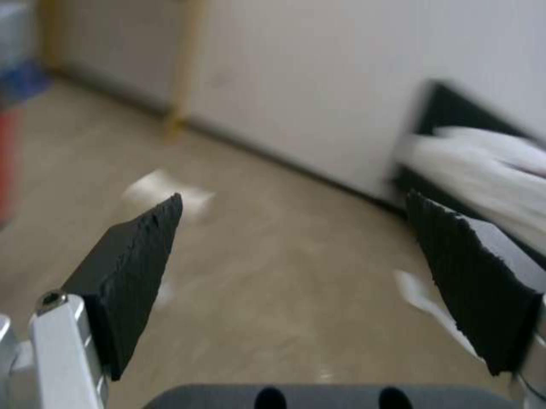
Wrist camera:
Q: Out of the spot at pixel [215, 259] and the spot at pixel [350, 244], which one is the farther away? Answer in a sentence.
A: I'd go with the spot at pixel [350, 244].
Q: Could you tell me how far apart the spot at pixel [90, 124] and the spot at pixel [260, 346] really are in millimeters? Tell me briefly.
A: Best guess: 953 millimetres.
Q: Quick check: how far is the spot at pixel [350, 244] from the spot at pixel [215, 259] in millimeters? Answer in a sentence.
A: I'd say 676 millimetres.
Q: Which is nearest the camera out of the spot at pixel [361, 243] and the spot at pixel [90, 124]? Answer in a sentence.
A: The spot at pixel [90, 124] is closest.
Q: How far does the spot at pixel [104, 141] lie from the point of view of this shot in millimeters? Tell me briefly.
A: Looks like 1036 millimetres.
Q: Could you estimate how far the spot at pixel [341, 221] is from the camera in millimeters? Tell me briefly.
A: About 1397 millimetres.
